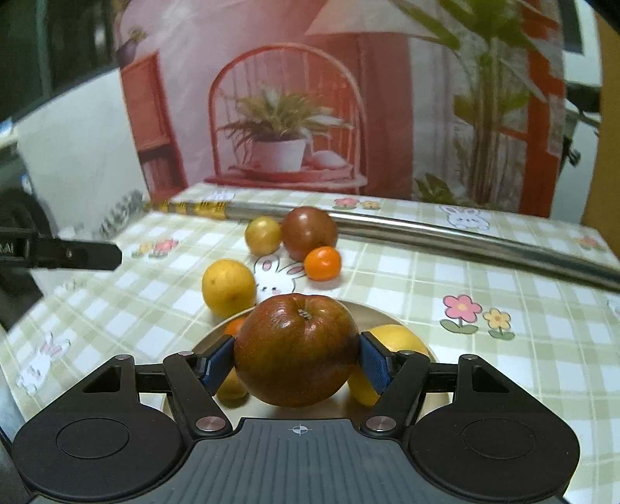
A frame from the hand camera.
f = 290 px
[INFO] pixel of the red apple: (296,349)
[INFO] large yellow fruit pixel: (395,337)
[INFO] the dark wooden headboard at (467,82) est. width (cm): Not in view.
